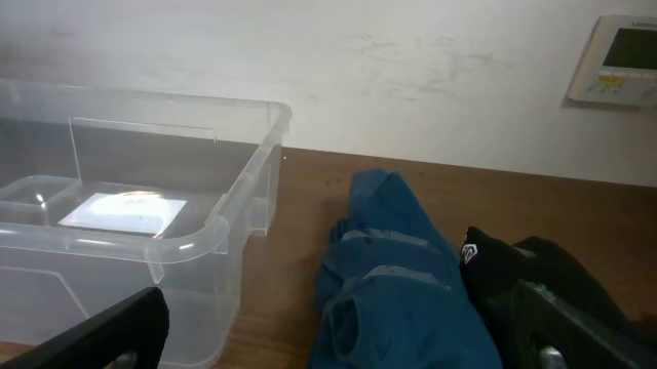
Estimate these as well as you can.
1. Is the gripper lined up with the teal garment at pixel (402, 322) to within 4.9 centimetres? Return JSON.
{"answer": false}
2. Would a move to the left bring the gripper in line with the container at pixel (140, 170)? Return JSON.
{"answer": true}
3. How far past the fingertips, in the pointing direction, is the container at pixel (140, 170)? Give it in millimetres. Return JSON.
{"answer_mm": 348}
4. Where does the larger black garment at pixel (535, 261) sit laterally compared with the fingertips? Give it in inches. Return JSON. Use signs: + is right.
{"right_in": 7.6}
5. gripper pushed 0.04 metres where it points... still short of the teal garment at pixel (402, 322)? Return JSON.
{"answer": true}
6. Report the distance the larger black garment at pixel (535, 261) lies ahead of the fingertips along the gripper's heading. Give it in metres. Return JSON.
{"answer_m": 0.177}
